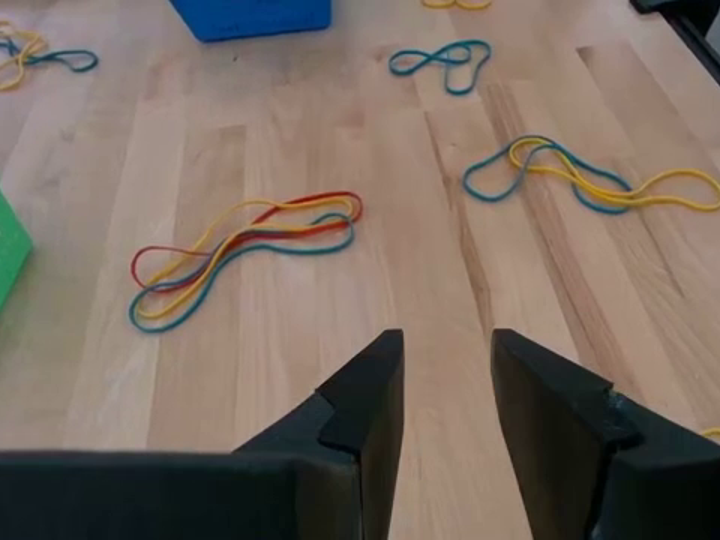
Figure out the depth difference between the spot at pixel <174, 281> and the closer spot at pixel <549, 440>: Close to 25 centimetres.
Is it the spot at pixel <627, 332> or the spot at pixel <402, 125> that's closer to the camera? The spot at pixel <627, 332> sits closer.
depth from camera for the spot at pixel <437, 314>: The depth is 28 centimetres.
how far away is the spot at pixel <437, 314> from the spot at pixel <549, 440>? 21 centimetres or so.
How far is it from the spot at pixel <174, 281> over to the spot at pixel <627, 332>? Estimated: 27 centimetres.
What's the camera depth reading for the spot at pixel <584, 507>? About 6 centimetres.
